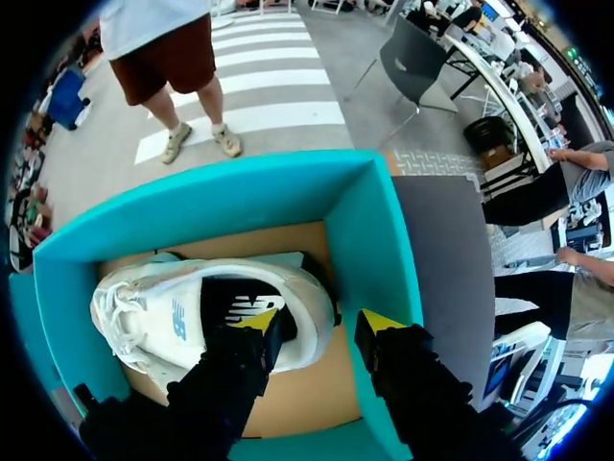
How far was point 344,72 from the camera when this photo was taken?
4.182ft

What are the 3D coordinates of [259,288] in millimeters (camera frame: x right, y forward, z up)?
(-52, 163, -45)

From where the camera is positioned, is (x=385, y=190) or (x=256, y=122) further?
(x=256, y=122)

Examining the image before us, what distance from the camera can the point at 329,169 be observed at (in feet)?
0.341

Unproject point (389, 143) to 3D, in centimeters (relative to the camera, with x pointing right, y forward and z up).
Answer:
(46.8, 121.9, 63.1)

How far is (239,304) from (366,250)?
0.383ft

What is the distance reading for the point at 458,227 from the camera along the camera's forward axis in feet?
0.913

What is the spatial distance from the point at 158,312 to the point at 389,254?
155mm

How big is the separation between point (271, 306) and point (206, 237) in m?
0.103

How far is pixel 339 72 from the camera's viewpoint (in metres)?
1.263

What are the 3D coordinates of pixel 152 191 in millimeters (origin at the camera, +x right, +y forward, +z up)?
(-87, 76, 23)

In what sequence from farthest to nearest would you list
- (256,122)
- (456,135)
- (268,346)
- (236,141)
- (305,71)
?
(456,135) > (305,71) > (256,122) > (236,141) > (268,346)

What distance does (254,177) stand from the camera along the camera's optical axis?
9.5 cm

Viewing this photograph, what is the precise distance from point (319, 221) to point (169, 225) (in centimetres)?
15.5

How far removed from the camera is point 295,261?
0.197 m

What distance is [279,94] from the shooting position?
1120 millimetres

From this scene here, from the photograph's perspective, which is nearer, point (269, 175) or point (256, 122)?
point (269, 175)

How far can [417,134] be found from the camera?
4.237 ft

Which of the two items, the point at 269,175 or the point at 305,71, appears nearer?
the point at 269,175

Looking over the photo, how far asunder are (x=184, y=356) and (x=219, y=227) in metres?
0.115

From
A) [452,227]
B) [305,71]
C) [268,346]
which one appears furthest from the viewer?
[305,71]

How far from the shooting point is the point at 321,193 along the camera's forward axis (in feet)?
0.459

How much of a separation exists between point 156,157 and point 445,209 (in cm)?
145.0
